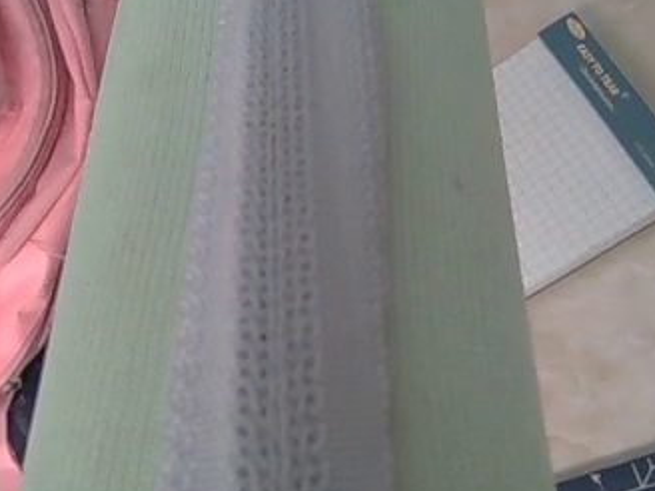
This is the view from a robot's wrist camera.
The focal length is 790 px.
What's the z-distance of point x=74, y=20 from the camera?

39.0 centimeters

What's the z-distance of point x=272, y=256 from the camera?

6.3 centimeters

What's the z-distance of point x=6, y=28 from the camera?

40.7 centimeters

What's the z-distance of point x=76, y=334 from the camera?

6.6 centimeters

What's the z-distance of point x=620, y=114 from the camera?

31.7 centimeters

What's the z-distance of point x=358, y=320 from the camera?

6.2 centimeters

